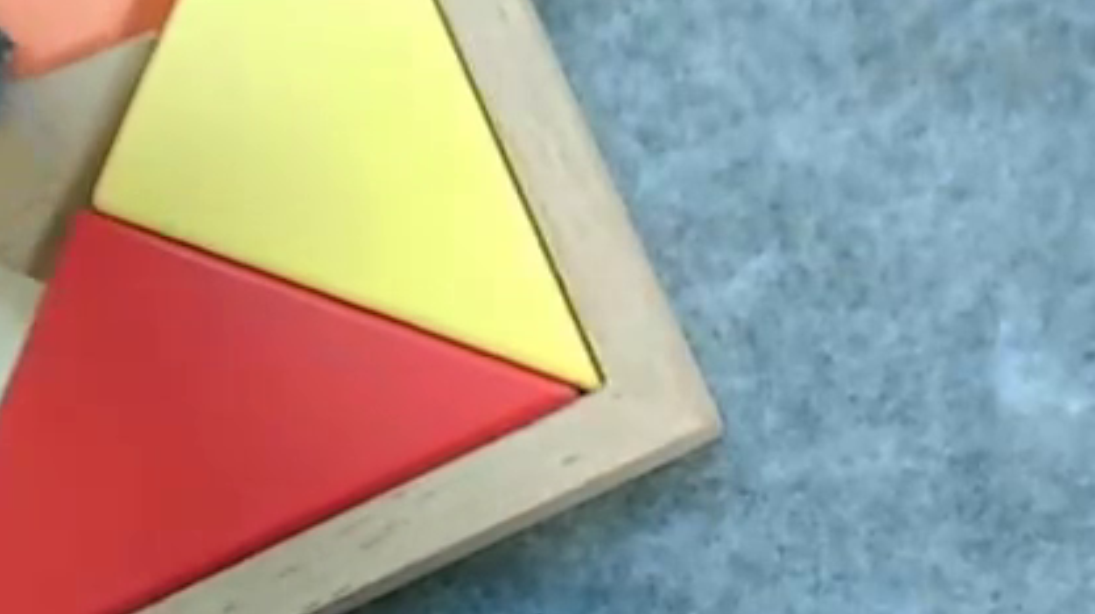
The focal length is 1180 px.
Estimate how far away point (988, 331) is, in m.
0.135
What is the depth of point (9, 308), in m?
0.154
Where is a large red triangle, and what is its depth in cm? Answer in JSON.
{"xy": [200, 408], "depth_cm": 13.9}
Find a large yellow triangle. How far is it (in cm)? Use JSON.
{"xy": [305, 137], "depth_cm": 14.2}
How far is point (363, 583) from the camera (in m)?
0.135
